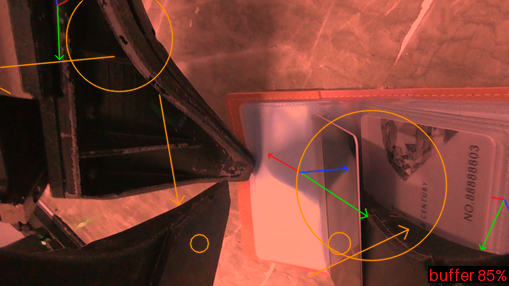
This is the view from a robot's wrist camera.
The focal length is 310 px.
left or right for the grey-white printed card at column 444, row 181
right

